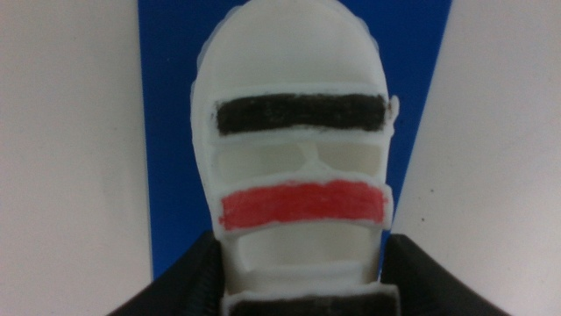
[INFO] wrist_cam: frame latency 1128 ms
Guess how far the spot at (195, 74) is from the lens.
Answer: The camera is 148 millimeters from the spot at (195, 74).
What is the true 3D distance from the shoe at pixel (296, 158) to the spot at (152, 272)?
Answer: My estimate is 118 millimeters.
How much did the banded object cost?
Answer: Can't tell from a photo.
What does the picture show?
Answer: A white, rounded, elongated object with black and red bands, possibly a shoe, sits between dark gripper fingers over a blue rectangle on a pale surface.
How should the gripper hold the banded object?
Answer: Grip it gently by its opposite sides so it doesn't get squashed or slip.
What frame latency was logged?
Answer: The logged frame latency was 1128 ms.
